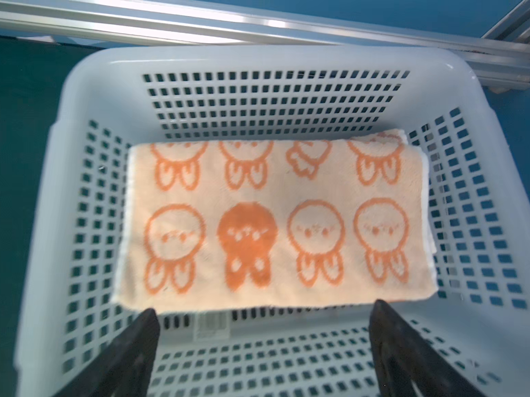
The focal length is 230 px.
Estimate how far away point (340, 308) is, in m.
0.236
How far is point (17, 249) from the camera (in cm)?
23.2
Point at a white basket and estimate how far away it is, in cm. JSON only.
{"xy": [291, 356], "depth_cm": 19.2}
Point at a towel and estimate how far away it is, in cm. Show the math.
Position in the image: (278, 223)
Edges: (123, 229), (426, 215)
Size in the image = √((426 - 123)² + (229 - 215)²) = 303 px
True size ≈ 25.6 cm
Distance from the camera = focal length · true size / size in the image = 230 · 25.6 / 303 = 19.4 cm
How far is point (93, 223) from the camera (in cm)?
17.3
